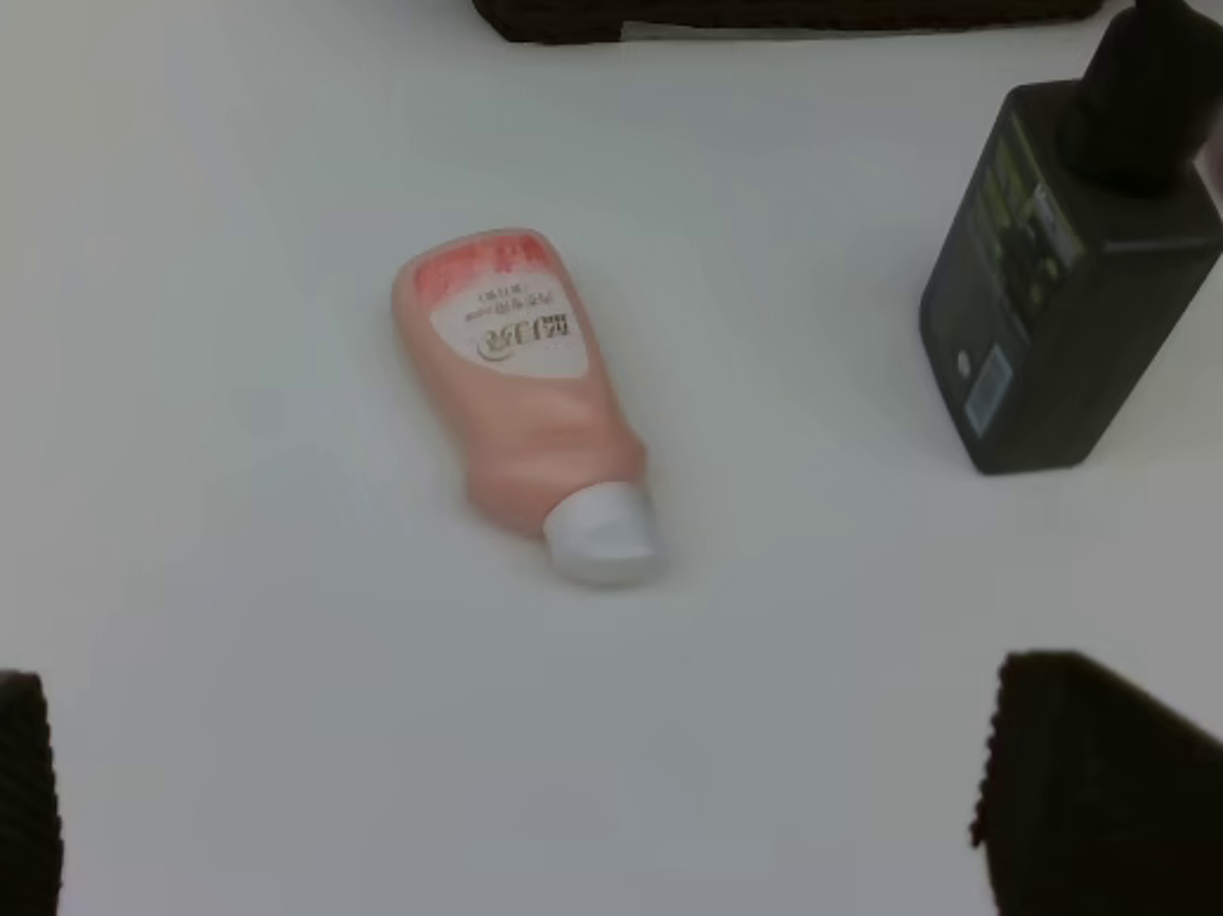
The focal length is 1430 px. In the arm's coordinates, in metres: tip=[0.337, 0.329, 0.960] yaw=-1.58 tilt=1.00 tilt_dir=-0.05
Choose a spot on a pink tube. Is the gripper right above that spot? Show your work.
Pink tube: pixel (520, 395)
Spot straight below the gripper: below the picture
Offset right in the picture: about 0.022 m
Offset up in the picture: about 0.172 m
Picture right, in the arm's axes = (cos(yaw), sin(yaw)) = (cos(-1.58), sin(-1.58)) = (-0.009, -1.000)
Picture up, in the arm's axes = (-sin(yaw), cos(yaw)) = (1.000, -0.009)
Move = offset right * picture right + offset up * picture up = 0.022 * (-0.009, -1.000) + 0.172 * (1.000, -0.009) = (0.172, -0.024) m
New position = tip + move = (0.337, 0.329) + (0.172, -0.024) = (0.509, 0.305) m
Length of the move = sqrt(0.172^2 + (-0.024)^2) = 0.174 m
Lined up (within 0.02 m)? 0.174 >= 0.02, so no
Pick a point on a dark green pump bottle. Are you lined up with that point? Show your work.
Dark green pump bottle: pixel (1073, 291)
Spot straight below the gripper: below the picture
Offset right in the picture: about 0.152 m
Offset up in the picture: about 0.166 m
Picture right, in the arm's axes = (cos(yaw), sin(yaw)) = (cos(-1.58), sin(-1.58)) = (-0.009, -1.000)
Picture up, in the arm's axes = (-sin(yaw), cos(yaw)) = (1.000, -0.009)
Move = offset right * picture right + offset up * picture up = 0.152 * (-0.009, -1.000) + 0.166 * (1.000, -0.009) = (0.165, -0.153) m
New position = tip + move = (0.337, 0.329) + (0.165, -0.153) = (0.502, 0.176) m
Length of the move = sqrt(0.165^2 + (-0.153)^2) = 0.225 m
Lined up (within 0.02 m)? 0.225 >= 0.02, so no
